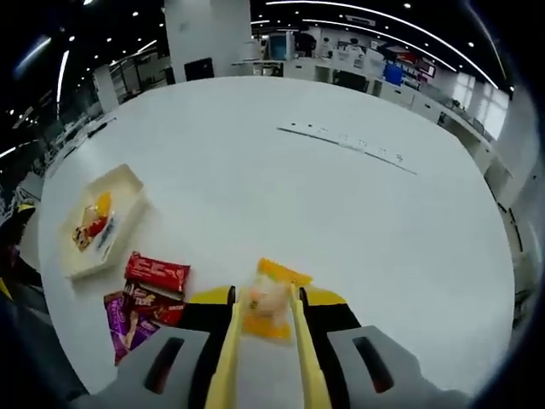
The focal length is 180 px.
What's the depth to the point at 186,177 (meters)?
Estimated at 0.252m.
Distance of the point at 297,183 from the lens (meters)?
0.235m, roughly.
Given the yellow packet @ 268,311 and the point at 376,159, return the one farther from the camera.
The point at 376,159 is further away.
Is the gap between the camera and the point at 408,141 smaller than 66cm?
Yes.
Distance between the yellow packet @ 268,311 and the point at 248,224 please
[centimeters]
Roughly 9.9cm.
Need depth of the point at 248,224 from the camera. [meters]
Close to 0.197m.
